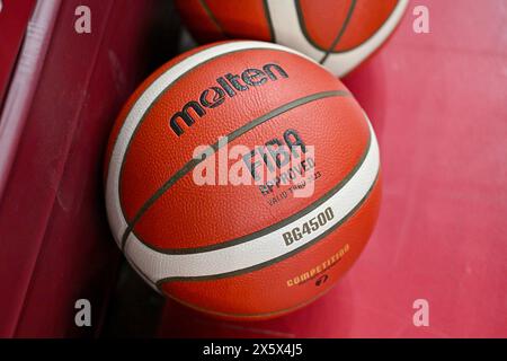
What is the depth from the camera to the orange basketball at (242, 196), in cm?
102.0
